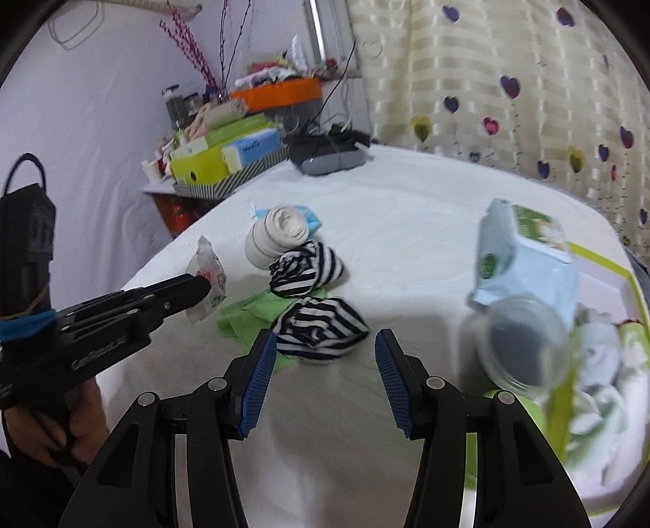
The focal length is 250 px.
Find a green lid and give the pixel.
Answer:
[535,410]

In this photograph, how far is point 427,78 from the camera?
44.1cm

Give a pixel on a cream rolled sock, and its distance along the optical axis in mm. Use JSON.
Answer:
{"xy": [276, 235], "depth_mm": 216}

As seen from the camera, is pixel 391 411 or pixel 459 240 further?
pixel 459 240

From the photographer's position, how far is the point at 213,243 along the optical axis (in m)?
0.33

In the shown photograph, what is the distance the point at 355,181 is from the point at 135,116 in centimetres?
100.8

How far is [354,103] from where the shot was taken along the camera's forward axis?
26.50 inches

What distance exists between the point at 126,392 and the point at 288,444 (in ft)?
0.59

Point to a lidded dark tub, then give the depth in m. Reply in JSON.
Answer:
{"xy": [524, 353], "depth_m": 0.103}

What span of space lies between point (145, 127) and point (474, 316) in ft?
4.03

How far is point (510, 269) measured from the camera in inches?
5.68

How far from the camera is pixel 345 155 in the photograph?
0.43m

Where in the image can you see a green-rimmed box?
[597, 260]

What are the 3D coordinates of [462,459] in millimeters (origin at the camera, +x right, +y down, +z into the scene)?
(35, 47, 42)

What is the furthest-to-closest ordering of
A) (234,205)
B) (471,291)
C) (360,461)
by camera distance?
(234,205), (471,291), (360,461)

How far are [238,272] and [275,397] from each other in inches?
6.15

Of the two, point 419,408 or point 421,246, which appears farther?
point 421,246

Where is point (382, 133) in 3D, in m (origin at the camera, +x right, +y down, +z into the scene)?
(0.152, -0.355, 0.558)

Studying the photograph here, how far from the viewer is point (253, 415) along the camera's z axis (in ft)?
0.24

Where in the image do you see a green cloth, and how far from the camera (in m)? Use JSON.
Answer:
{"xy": [248, 314], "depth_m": 0.218}

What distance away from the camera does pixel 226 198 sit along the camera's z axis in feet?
1.62

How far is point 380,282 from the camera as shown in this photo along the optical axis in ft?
0.77

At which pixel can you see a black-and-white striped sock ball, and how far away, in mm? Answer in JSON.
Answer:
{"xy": [321, 327], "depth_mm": 176}
